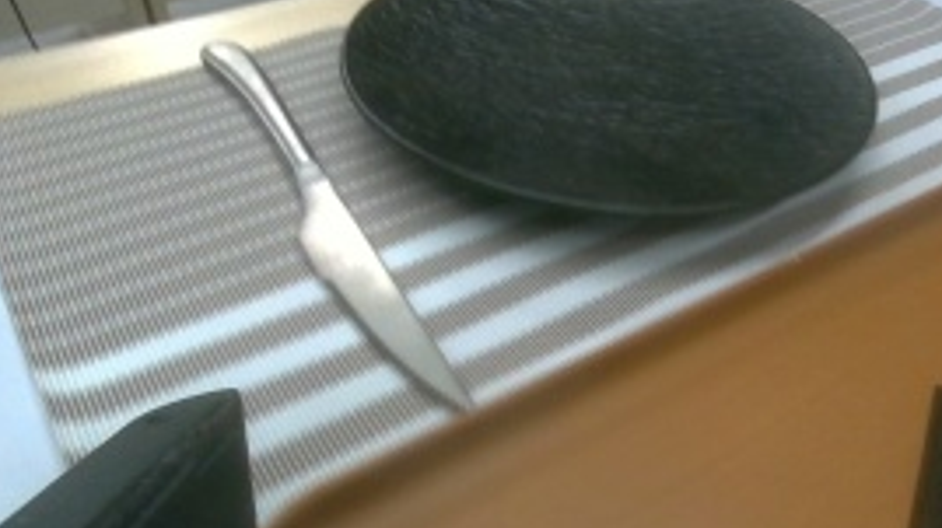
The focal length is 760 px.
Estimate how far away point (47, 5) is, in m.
1.114
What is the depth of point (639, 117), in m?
0.295
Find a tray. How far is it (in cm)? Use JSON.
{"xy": [744, 480], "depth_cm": 19.5}
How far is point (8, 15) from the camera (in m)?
1.084
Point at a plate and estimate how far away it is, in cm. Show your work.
Location: (607, 75)
Edge pixels: (348, 85), (873, 85)
Apparent size = 873 − 348 = 525 px
Actual size ≈ 20.1 cm
Distance from the camera = focal length × actual size / apparent size = 760 × 20.1 / 525 = 29.1 cm
